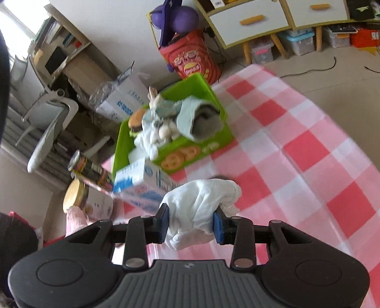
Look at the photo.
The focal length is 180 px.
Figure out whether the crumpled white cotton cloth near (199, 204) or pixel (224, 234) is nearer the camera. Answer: pixel (224, 234)
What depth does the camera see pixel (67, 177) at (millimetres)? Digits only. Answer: 1435
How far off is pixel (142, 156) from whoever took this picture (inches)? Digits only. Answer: 14.9
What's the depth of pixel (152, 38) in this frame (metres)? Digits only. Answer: 1.038
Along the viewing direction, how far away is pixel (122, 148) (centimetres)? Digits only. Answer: 41.4
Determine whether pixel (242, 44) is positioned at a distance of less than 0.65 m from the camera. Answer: no
